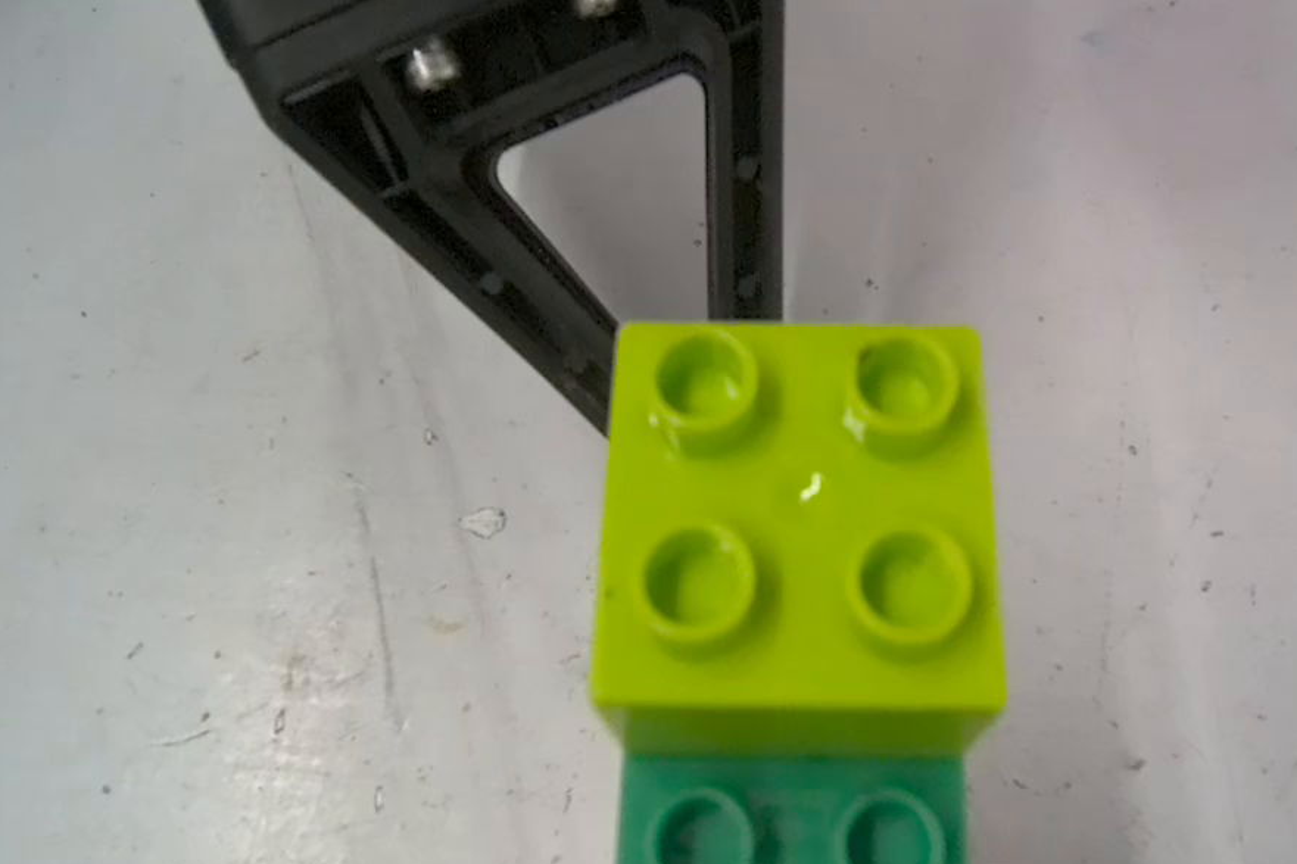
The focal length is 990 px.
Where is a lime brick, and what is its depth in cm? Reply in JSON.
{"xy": [797, 570], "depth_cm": 7.7}
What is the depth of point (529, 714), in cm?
16.6
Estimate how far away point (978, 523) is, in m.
0.080
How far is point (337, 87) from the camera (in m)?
0.112
